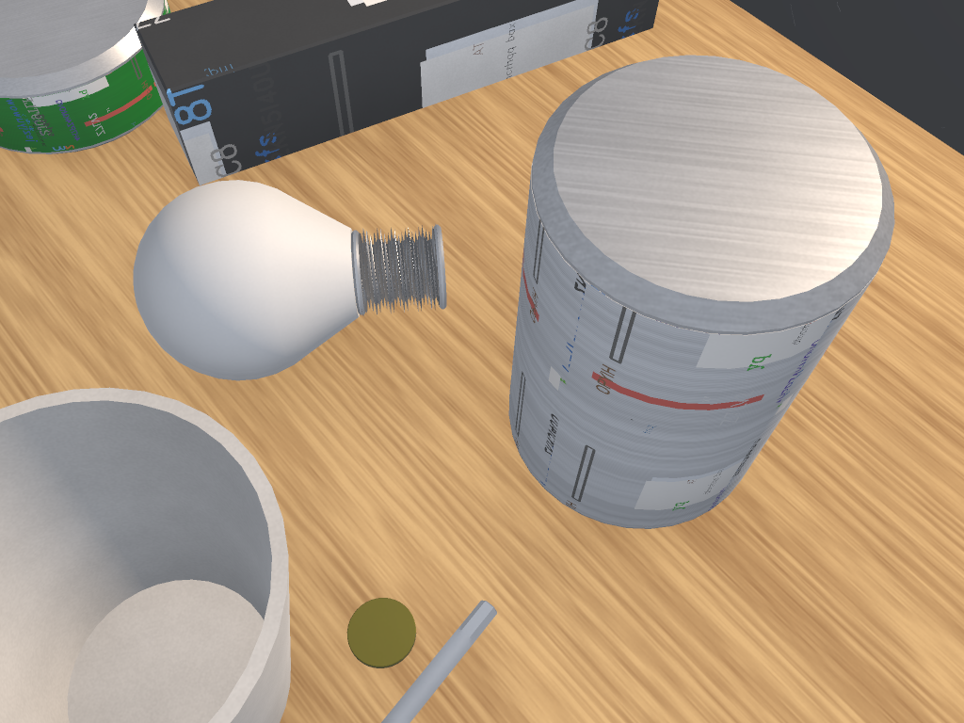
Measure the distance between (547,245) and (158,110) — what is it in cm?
21.3

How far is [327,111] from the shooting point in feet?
1.058

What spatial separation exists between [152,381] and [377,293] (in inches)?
3.11

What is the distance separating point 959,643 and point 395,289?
0.182 m

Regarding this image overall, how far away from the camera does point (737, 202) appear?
180 mm

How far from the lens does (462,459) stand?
0.271 meters

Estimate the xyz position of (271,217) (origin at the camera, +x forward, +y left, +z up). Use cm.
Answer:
(24.7, 5.7, 3.9)

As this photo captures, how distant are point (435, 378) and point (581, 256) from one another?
117 millimetres

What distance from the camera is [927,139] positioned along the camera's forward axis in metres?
0.342

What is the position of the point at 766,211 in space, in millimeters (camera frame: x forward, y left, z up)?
(179, -56, 29)

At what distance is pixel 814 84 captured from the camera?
356mm

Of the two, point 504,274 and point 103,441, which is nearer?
point 103,441

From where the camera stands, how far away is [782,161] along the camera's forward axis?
186mm

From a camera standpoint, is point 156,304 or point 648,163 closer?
point 648,163

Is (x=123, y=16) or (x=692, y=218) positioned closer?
(x=692, y=218)

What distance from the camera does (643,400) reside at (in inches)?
7.70

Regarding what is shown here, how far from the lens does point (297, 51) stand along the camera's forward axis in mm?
296
